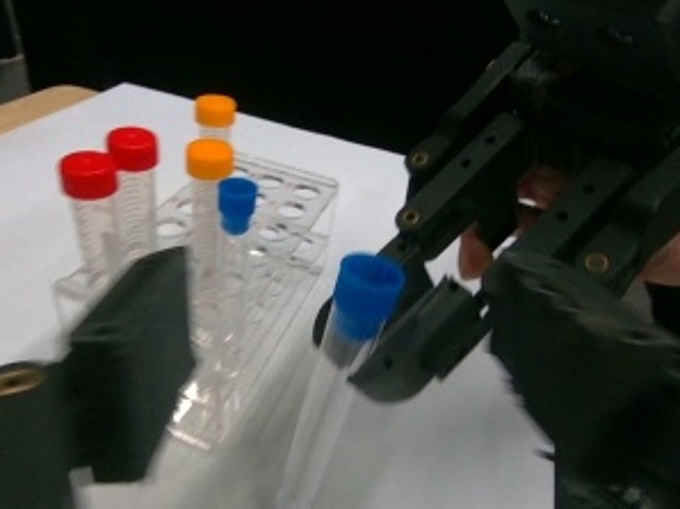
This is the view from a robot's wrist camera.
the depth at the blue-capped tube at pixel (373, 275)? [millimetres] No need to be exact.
131 millimetres
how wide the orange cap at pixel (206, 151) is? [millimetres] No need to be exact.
18 millimetres
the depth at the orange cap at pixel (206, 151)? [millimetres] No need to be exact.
213 millimetres
